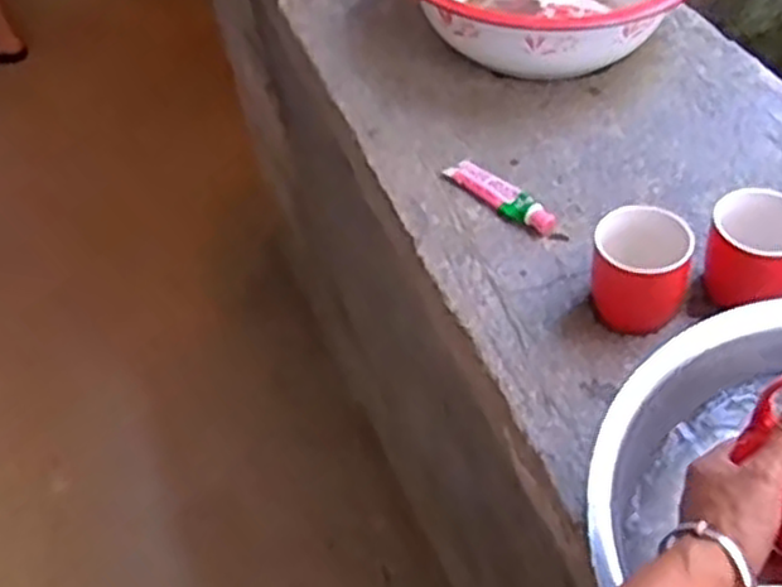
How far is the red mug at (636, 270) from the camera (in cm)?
75.0
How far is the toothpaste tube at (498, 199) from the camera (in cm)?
87.3
